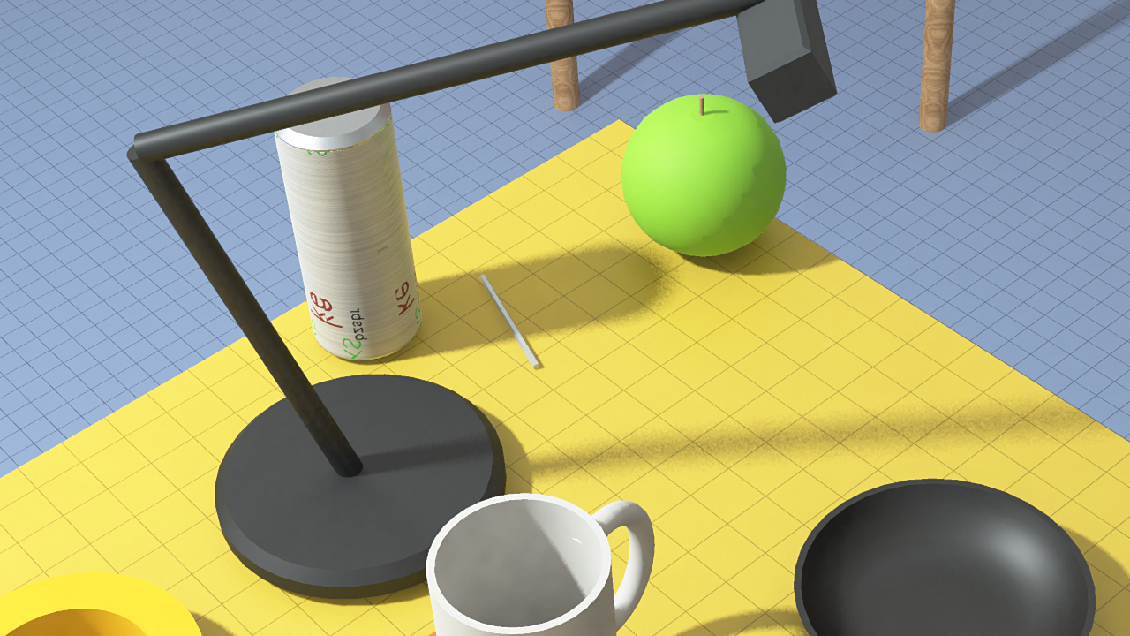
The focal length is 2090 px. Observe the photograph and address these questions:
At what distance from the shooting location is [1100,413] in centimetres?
181.0

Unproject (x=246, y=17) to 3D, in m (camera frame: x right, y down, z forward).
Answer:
(-0.359, -0.340, 2.355)

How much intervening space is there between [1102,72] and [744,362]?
4.311ft

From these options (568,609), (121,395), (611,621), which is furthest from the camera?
(121,395)

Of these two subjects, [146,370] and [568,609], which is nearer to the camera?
[568,609]

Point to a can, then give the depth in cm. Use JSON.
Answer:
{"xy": [351, 230], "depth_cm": 93.9}

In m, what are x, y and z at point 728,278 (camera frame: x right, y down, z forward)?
(0.081, -0.019, 1.026)

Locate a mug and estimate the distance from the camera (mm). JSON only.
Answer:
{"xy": [536, 568], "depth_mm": 816}

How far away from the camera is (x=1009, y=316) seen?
6.261 ft

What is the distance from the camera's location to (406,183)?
6.929ft

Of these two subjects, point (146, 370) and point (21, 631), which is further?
point (146, 370)

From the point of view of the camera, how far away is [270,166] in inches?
84.53

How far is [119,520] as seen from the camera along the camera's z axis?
931 millimetres

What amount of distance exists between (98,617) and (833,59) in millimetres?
1494

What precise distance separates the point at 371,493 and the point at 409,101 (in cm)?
134.5

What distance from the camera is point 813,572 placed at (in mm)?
860

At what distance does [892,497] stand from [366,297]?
26.0cm

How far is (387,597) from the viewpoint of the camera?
34.96 inches

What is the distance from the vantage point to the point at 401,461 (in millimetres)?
922
